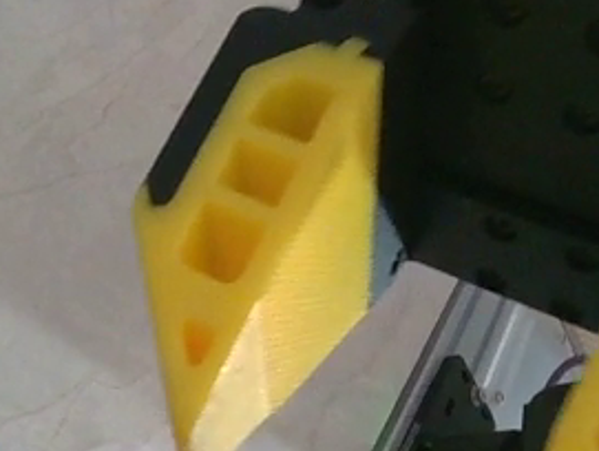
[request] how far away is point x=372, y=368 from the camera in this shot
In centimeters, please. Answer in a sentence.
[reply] Point x=372, y=368 is at a depth of 52.8 cm.
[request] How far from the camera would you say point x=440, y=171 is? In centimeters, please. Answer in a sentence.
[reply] The depth of point x=440, y=171 is 16.6 cm.
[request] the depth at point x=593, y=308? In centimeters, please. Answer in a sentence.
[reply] The z-distance from the camera to point x=593, y=308 is 16.4 cm.
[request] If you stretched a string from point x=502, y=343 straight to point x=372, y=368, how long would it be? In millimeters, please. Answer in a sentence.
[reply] Point x=502, y=343 and point x=372, y=368 sit about 189 mm from each other.
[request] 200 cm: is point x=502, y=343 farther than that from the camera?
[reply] no
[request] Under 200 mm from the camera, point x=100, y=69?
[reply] no
